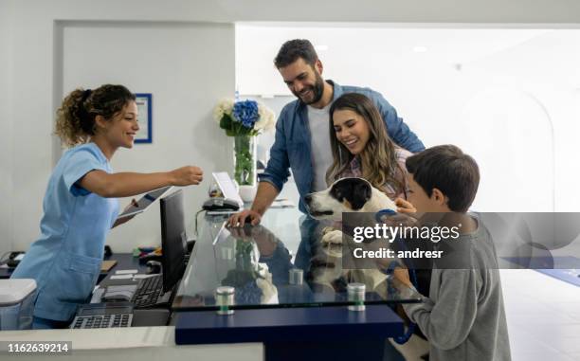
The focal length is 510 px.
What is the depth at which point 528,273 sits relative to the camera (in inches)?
200

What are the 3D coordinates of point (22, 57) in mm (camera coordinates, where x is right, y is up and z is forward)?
(-1608, 740, 3035)

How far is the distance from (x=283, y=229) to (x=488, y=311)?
33.7 inches

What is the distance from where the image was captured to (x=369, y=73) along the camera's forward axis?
256 inches

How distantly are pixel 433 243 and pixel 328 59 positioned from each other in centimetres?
526

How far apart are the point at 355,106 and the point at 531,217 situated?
0.76 m

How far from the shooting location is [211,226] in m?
2.03

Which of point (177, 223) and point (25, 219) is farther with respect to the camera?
point (25, 219)

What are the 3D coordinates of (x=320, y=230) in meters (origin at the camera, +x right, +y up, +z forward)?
(0.10, -0.17, 1.71)

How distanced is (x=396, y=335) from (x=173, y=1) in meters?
2.70

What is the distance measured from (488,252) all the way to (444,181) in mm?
197

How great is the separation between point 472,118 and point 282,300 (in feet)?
21.7

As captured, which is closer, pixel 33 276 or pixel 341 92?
pixel 33 276

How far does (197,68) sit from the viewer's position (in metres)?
3.17

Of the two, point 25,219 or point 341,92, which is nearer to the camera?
point 341,92

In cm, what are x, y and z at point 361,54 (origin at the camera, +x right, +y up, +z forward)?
(89, 156, 627)

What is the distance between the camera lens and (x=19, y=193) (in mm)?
3104

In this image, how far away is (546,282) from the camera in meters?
4.66

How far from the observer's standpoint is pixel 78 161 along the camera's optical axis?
5.09ft

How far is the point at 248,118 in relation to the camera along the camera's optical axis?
3086 mm

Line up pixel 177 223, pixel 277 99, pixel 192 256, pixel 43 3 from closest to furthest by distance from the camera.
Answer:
pixel 192 256
pixel 177 223
pixel 43 3
pixel 277 99

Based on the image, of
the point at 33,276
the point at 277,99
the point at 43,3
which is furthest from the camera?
the point at 277,99

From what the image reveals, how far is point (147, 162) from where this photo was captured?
3.21 m
